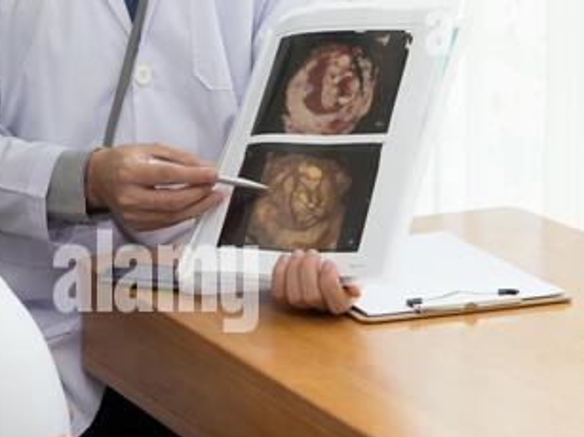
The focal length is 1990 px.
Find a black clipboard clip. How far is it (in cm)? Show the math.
Pixel: (467, 306)
Edges: (408, 306), (522, 299)
Apparent span = √((522 − 408)² + (306 − 299)²) = 114 px
Physical span ≈ 12.0 cm
Depth = focal length × physical span / apparent span = 1990 × 12.0 / 114 = 209.5 cm
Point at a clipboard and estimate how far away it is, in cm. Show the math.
Pixel: (449, 284)
Edges: (364, 287), (560, 287)
Apparent span = 560 − 364 = 196 px
Physical span ≈ 21.0 cm
Depth = focal length × physical span / apparent span = 1990 × 21.0 / 196 = 213.2 cm
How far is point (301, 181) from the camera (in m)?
2.127
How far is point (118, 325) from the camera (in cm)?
219.9
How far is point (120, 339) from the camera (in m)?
2.209
